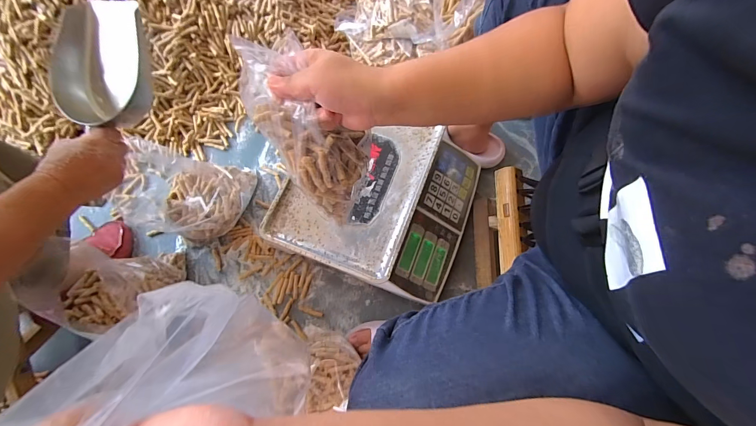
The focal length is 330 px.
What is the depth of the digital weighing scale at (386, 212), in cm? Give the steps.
Edges: (280, 187), (456, 257)
True size ~ 37.4 cm
Apparent size = sqrt((456 - 280)**2 + (257 - 187)**2) = 189 px
Distance = focal length * true size / apparent size = 330 * 37.4 / 189 = 65.3 cm
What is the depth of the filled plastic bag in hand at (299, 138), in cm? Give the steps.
Edges: (232, 35), (351, 206)
True size ~ 23.0 cm
Apparent size = sqrt((351 - 232)**2 + (206 - 35)**2) = 208 px
Distance = focal length * true size / apparent size = 330 * 23.0 / 208 = 36.5 cm
